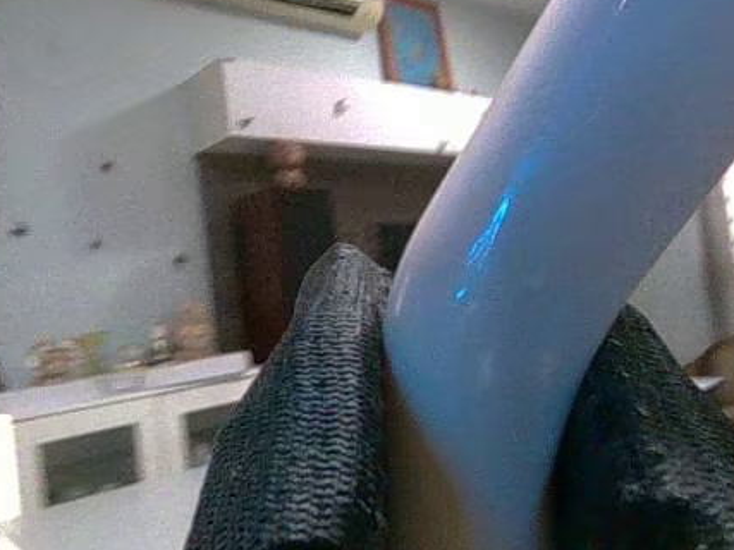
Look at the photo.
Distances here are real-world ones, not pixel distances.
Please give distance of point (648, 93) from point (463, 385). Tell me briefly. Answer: Going straight from point (648, 93) to point (463, 385) covers 3.3 cm.
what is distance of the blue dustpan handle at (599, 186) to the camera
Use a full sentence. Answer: Judging by eye, the blue dustpan handle at (599, 186) is 6.6 cm from the camera.
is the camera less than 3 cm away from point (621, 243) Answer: Nope.
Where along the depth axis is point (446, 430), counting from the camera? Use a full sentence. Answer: Relative to the camera, point (446, 430) sits at a depth of 7.0 cm.
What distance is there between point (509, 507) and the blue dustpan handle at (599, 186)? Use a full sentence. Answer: A straight line from point (509, 507) to the blue dustpan handle at (599, 186) would be 3.3 cm long.
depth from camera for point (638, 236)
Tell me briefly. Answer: The camera sees point (638, 236) at a depth of 6.7 cm.
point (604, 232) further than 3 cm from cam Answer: Yep.
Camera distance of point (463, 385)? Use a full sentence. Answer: Relative to the camera, point (463, 385) sits at a depth of 6.9 cm.
